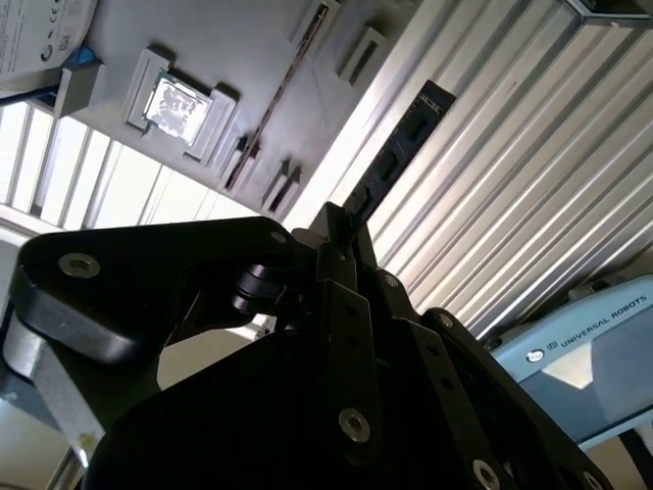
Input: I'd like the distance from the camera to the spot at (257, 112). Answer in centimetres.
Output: 28
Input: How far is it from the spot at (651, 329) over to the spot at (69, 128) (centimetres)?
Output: 52
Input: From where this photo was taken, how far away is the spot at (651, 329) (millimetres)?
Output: 369
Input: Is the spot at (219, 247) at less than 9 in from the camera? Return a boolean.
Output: true
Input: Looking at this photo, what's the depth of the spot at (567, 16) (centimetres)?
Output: 26
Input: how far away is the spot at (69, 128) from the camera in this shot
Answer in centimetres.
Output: 29
